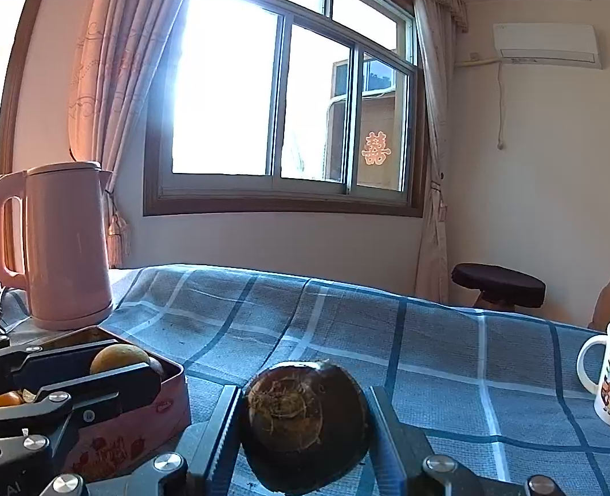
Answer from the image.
[request] From the viewpoint of this shot, is the point at (428, 374) under 0.2 metres away?
[reply] No.
[request] how far the point at (459, 65) from the point at (491, 127)
[reply] Around 0.57 metres.
[request] The point at (83, 81) nearer to the lens than the point at (472, 209)?
[reply] Yes.
[request] Range to the point at (459, 65)?
[reply] Around 2.29 metres.
[request] How far does the point at (83, 81) sit from the point at (472, 209)?
[reply] Around 2.42 metres.
[request] What depth does the camera see the point at (264, 441) at?
[reply] Around 0.09 metres.
